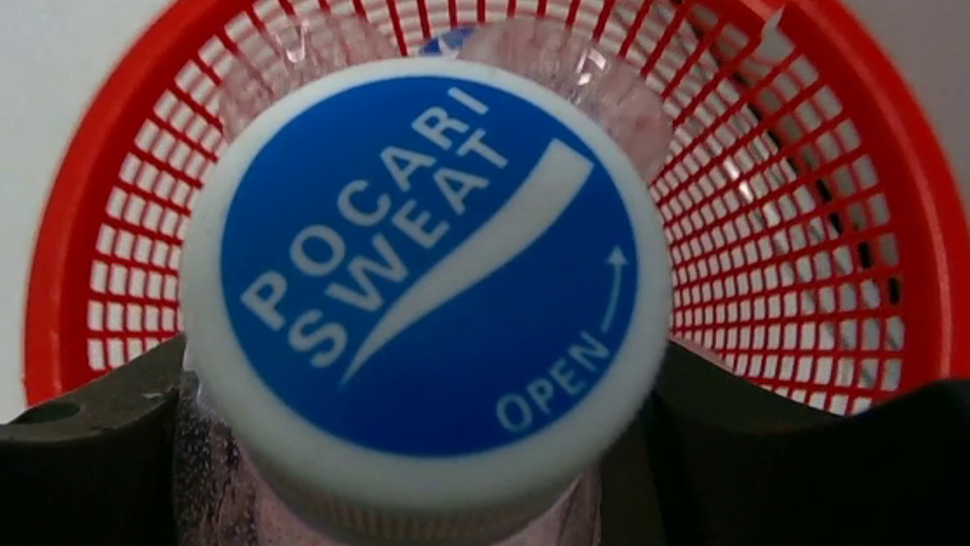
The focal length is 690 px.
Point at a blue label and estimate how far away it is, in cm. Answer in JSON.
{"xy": [431, 265], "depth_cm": 6.6}
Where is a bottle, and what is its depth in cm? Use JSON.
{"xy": [426, 299], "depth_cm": 6.4}
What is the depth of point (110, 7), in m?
0.465
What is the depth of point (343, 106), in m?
0.076
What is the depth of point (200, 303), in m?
0.064
